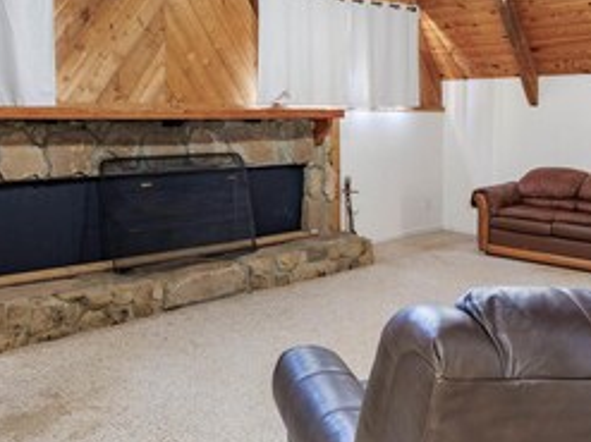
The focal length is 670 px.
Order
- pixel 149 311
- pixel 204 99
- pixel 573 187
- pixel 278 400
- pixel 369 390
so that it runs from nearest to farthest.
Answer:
pixel 369 390
pixel 278 400
pixel 149 311
pixel 204 99
pixel 573 187

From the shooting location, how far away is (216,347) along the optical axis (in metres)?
4.03

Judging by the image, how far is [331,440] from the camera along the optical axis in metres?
1.60

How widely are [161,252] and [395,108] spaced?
3.33 metres

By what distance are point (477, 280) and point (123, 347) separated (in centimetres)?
293

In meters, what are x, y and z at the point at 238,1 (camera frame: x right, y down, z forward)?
(-0.49, -1.86, 5.45)

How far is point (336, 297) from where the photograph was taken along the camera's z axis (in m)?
5.09

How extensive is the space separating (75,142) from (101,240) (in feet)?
2.35

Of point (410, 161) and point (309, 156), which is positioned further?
point (410, 161)

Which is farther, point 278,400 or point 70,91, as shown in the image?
point 70,91

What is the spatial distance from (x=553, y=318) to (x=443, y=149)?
6.91 m

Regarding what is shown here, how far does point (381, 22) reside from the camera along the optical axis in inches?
257

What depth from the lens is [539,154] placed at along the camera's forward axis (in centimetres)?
715

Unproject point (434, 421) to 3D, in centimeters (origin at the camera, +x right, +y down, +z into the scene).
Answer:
(21, 30, 111)

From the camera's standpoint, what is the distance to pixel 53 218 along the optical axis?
453 cm

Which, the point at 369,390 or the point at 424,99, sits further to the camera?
the point at 424,99

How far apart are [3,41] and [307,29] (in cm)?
272

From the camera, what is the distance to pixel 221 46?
17.7 feet

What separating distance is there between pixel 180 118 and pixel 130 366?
1.89 metres

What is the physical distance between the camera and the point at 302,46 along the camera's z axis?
5.89 meters

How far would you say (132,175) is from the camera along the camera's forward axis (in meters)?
4.75

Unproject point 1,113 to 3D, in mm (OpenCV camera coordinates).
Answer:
(-1771, -658, 3961)

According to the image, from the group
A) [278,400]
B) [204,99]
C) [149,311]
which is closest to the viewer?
[278,400]
